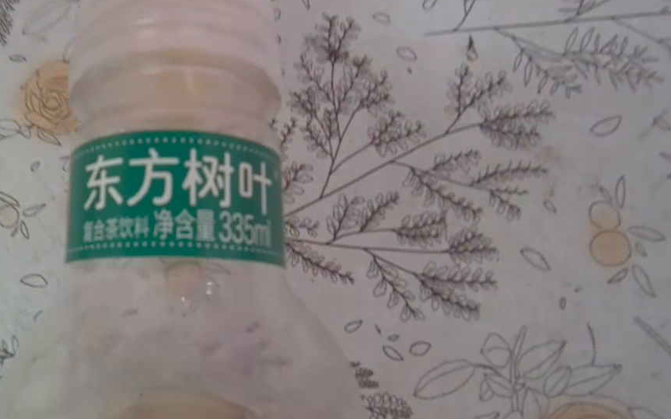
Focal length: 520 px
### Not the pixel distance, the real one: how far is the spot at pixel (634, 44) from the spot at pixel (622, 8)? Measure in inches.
My estimate is 0.5 in.

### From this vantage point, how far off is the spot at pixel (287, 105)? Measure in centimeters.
Around 18.8 cm.

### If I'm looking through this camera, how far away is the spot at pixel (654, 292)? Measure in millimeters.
It's roughly 206 mm from the lens.

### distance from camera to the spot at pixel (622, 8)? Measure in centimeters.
About 22.4 cm from the camera.

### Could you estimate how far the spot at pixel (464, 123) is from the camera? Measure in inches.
Its depth is about 8.0 in.

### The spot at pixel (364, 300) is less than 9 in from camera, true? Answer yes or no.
Yes

